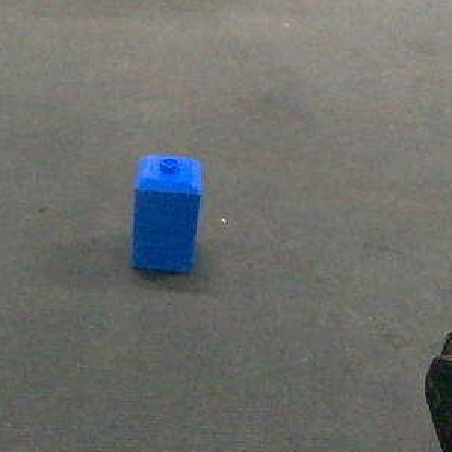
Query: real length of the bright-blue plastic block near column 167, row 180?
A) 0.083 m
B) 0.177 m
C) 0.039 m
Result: A
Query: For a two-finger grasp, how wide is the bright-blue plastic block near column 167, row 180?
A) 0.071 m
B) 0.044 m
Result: B
